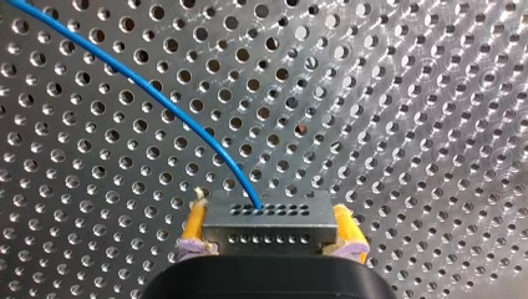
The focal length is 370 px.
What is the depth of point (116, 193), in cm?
27.1
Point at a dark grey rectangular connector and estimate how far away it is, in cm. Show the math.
Pixel: (292, 227)
Endpoints: (203, 229), (335, 221)
Span in pixels = √((335 - 203)² + (229 - 221)²) = 132 px
Physical span ≈ 4.2 cm
Distance = focal length × physical span / span in pixels = 370 × 4.2 / 132 = 11.8 cm
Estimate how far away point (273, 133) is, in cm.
25.7
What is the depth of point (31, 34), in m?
0.229
